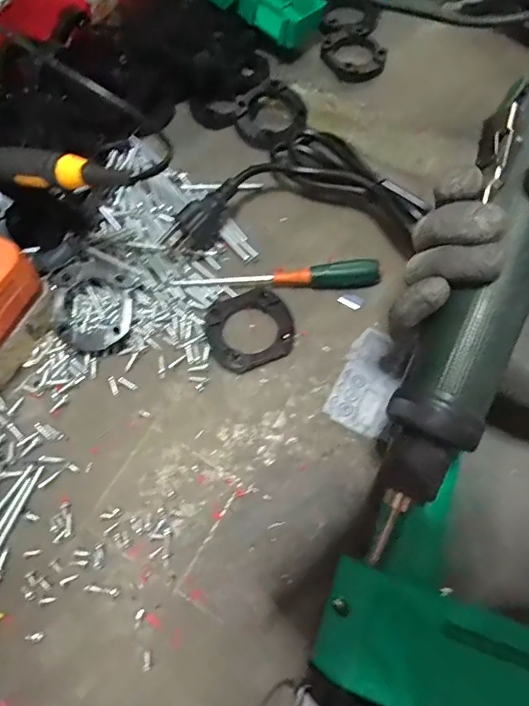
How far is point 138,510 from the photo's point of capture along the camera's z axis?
27.1cm

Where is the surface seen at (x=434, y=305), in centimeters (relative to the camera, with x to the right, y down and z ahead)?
(7.8, -2.2, 21.4)

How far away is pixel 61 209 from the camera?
0.321 m

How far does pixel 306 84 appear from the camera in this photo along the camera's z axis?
0.404 meters

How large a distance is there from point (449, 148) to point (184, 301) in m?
0.240

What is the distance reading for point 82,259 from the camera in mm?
323

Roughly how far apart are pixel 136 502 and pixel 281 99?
0.327 metres

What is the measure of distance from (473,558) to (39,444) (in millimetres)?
264

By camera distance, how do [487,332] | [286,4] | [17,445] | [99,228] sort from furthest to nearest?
1. [286,4]
2. [99,228]
3. [17,445]
4. [487,332]

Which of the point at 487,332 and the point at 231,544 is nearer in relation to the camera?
the point at 487,332

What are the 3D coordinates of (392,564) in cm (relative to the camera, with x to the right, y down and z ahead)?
(5.9, 9.8, 21.4)

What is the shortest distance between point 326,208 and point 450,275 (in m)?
0.164

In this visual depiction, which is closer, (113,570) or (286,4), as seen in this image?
(113,570)

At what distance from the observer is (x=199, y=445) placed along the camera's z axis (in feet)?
0.942

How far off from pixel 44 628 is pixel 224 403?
0.156m

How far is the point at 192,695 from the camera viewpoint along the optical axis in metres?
0.236

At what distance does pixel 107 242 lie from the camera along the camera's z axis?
327 millimetres

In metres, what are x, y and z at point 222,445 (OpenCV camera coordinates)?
(-0.026, 0.057, 0.288)

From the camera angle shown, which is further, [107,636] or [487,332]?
[107,636]

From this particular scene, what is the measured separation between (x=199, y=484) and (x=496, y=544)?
0.173m

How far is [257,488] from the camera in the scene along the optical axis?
278 millimetres

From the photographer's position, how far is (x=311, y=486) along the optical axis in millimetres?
276

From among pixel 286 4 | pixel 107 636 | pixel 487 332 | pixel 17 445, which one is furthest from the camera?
pixel 286 4
